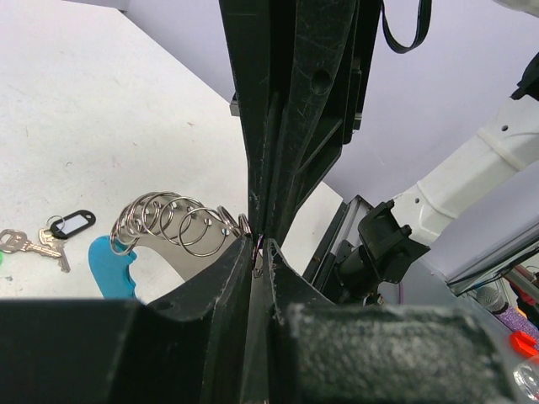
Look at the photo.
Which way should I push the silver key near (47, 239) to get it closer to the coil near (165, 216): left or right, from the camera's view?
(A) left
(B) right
B
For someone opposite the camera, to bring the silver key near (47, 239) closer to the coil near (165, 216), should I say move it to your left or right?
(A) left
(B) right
A
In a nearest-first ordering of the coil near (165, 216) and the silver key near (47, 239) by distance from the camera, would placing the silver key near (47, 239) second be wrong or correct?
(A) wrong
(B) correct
B
